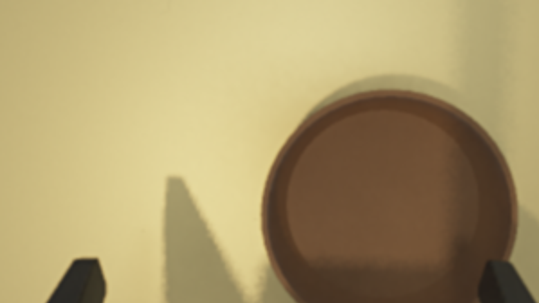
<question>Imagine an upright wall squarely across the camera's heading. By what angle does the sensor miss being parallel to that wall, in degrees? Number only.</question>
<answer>81</answer>
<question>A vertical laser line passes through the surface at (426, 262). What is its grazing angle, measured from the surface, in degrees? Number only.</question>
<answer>90</answer>
